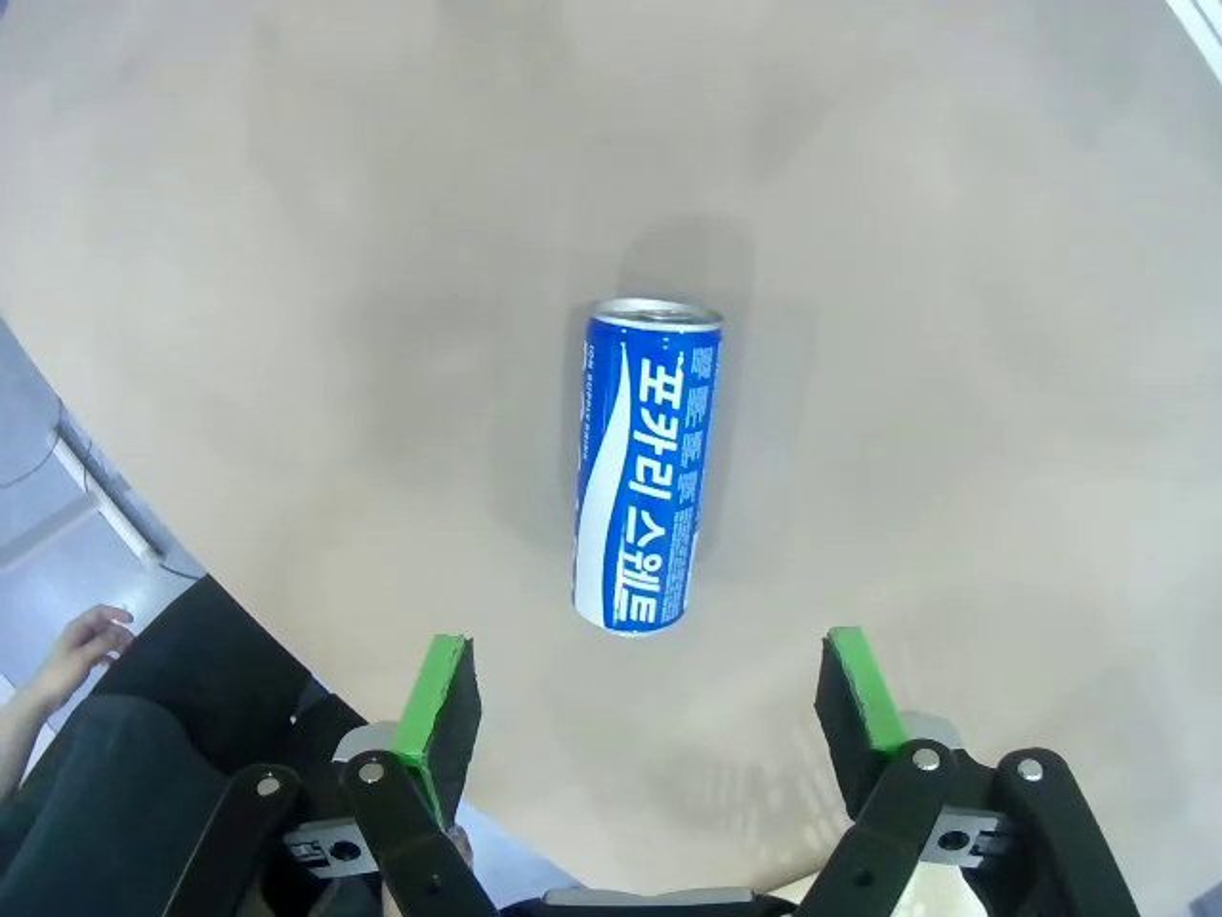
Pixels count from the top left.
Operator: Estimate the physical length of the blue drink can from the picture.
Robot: 5.4 in
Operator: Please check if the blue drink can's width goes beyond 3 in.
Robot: Nope
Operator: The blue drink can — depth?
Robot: 9.4 in
